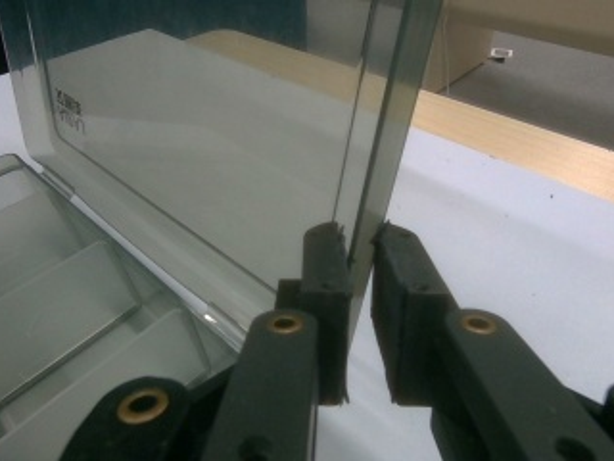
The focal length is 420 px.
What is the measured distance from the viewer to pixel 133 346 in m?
0.111

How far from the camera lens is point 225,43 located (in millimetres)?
97

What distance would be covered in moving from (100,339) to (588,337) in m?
0.203

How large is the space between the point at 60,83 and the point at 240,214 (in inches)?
4.91

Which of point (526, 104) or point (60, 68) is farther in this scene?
point (526, 104)

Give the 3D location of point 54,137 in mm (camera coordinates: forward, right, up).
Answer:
(200, -120, 44)

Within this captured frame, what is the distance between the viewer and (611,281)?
0.189 metres

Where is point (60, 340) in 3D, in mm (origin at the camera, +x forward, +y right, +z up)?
(163, -96, -43)

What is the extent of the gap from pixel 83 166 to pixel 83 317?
7.0 cm

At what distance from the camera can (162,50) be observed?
0.119 meters

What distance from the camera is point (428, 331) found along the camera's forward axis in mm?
72

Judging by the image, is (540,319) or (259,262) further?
(540,319)

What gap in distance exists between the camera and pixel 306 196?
95 mm

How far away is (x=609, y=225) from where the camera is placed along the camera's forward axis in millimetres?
216

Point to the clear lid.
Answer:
(200,145)

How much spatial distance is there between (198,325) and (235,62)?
0.068 metres

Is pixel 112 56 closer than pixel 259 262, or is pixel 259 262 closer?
pixel 259 262

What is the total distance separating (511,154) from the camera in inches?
11.86
